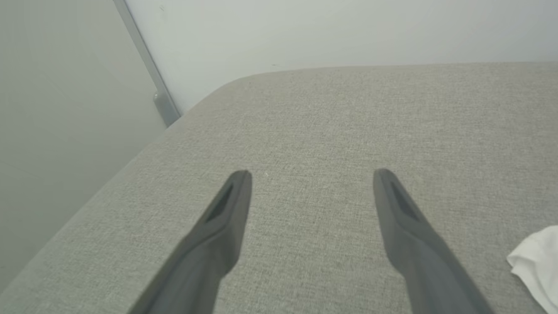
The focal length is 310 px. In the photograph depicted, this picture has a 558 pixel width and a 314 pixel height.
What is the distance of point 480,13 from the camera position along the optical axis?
1.558 ft

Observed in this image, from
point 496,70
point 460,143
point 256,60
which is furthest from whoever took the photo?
point 256,60

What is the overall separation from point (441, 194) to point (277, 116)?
0.664ft

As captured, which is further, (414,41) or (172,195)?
(414,41)

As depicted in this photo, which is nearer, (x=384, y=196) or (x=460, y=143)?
(x=384, y=196)

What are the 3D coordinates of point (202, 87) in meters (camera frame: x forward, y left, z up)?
(0.832, 0.197, 0.180)

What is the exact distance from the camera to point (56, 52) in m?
0.63

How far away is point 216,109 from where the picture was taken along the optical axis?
0.43 metres

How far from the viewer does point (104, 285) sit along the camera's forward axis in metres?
0.23

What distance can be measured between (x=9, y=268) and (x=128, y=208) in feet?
1.54

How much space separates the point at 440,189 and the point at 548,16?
46.8cm

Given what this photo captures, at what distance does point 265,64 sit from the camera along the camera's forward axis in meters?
0.71

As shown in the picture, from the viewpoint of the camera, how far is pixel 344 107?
0.33 metres

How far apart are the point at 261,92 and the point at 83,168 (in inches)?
19.09

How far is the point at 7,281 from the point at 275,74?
0.59 m

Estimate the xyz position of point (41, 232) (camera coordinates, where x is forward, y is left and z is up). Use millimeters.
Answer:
(635, 450, -144)

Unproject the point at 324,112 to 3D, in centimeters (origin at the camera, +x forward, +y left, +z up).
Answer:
(33.1, -4.9, 4.8)

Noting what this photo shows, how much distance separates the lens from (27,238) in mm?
613

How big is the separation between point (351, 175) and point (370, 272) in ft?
0.27

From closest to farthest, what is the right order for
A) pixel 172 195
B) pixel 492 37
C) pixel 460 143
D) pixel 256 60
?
1. pixel 460 143
2. pixel 172 195
3. pixel 492 37
4. pixel 256 60

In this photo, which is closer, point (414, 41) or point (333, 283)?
point (333, 283)

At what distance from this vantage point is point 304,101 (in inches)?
14.36

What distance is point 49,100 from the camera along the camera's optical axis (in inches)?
24.74
